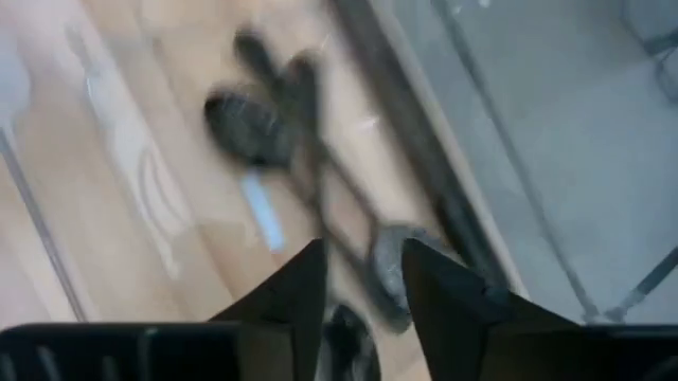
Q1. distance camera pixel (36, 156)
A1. Around 15.8 cm.

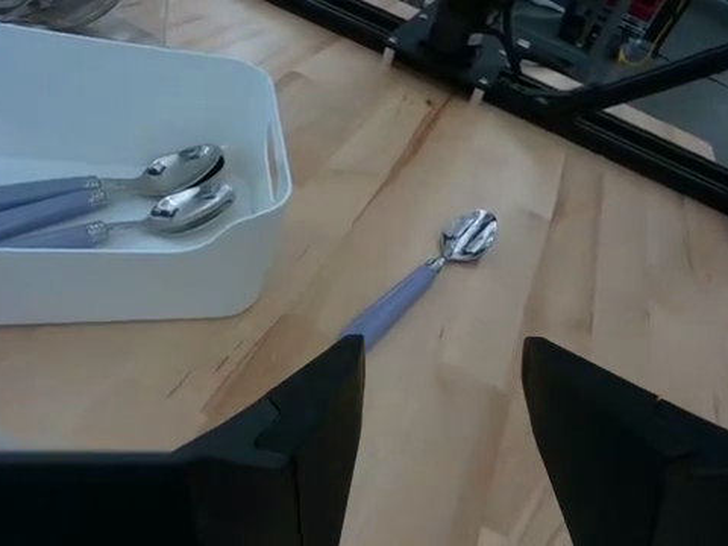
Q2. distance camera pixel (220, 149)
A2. Around 32.5 cm.

